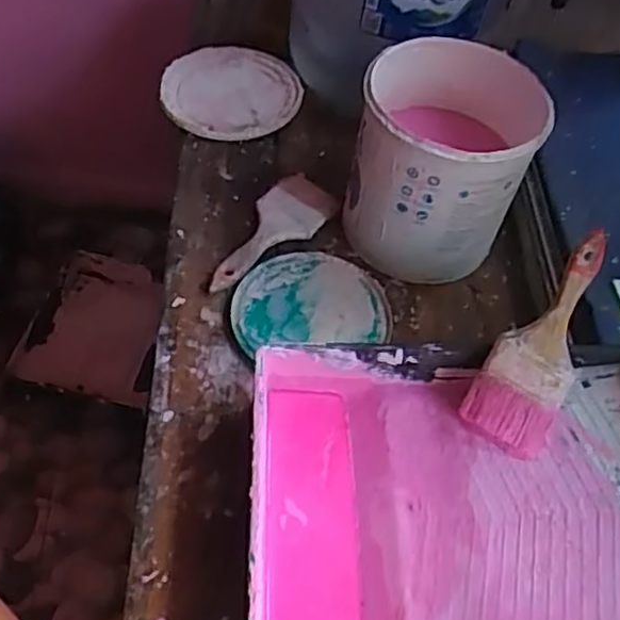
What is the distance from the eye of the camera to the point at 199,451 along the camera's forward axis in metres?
0.63

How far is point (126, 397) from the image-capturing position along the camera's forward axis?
1.44 m

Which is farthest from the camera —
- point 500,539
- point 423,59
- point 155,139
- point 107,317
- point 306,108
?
point 107,317

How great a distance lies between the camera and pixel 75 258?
64.12 inches

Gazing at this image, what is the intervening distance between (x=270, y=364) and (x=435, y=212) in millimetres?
222

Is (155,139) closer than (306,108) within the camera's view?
No

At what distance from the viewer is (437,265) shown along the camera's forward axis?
760 mm

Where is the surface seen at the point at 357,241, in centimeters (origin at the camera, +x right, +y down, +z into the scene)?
(5.2, -7.5, 78.0)

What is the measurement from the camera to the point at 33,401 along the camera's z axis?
147.2 centimetres

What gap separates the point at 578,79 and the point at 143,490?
80.6 centimetres

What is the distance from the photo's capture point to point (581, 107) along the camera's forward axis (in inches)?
38.20

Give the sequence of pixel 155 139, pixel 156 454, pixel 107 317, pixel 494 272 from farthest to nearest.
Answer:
1. pixel 107 317
2. pixel 155 139
3. pixel 494 272
4. pixel 156 454

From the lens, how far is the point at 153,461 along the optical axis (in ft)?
2.05

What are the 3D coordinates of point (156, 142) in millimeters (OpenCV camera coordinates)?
(-261, -284, 1206)

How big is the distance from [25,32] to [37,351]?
2.036 feet

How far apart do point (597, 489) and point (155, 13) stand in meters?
0.85

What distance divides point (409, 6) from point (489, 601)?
0.60 metres

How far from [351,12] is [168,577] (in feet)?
2.17

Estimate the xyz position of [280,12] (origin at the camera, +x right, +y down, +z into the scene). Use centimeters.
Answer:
(-3.9, -39.2, 94.1)

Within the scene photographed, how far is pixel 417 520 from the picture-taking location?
1.882 ft

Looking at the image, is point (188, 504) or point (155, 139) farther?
point (155, 139)

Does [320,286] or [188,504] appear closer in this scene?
[188,504]

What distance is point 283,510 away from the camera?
60.0cm
